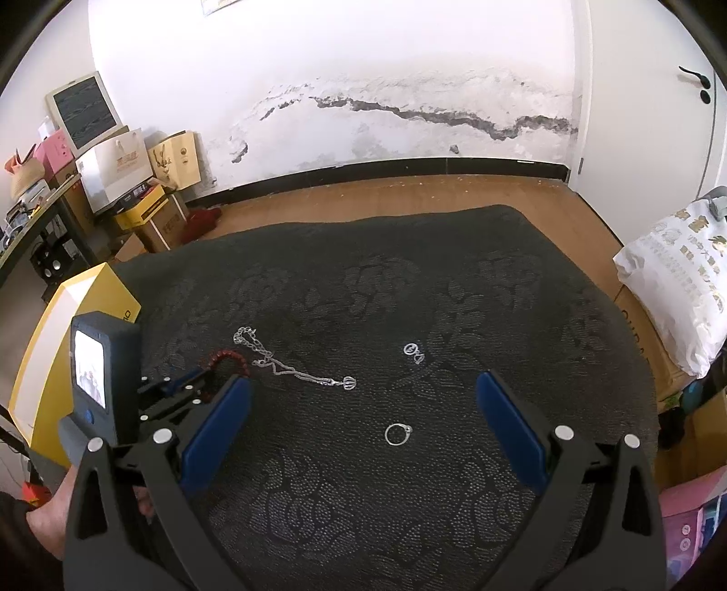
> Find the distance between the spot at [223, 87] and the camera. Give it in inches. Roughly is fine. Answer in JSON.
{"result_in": 41}
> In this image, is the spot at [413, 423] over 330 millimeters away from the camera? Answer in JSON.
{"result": false}
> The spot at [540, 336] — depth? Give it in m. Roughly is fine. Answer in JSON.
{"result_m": 0.24}
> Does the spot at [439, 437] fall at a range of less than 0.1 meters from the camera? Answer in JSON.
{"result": false}
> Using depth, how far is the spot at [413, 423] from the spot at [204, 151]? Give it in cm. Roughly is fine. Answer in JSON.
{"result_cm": 182}
